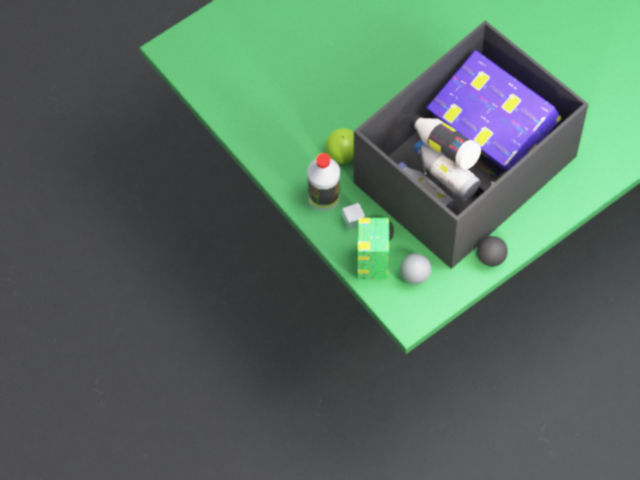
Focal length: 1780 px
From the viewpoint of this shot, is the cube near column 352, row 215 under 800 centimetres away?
yes
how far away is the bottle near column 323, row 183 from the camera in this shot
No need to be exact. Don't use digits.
three hundred seventy-nine centimetres
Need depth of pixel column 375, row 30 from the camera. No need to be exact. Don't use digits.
four hundred twelve centimetres
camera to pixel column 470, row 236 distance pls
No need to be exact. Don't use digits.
three hundred seventy-seven centimetres
